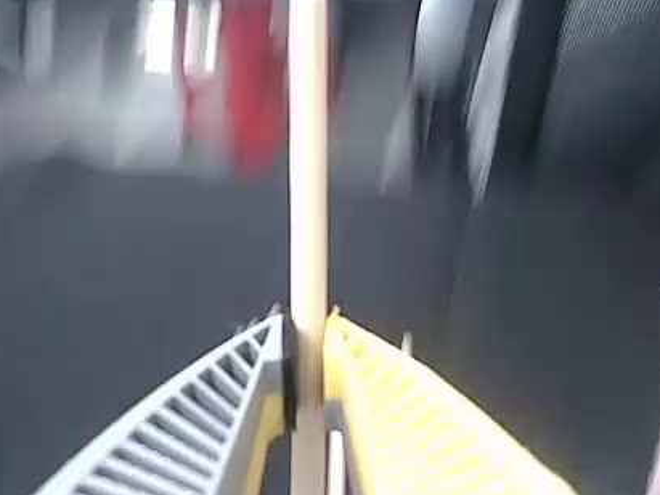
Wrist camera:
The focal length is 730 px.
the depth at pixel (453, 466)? 9.3 centimetres
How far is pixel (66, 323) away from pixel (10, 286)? 6.5 centimetres
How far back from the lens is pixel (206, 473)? 9.1 centimetres
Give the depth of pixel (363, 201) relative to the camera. 55.6 centimetres
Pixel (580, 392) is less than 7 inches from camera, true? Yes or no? no
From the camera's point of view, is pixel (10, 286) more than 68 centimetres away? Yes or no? no
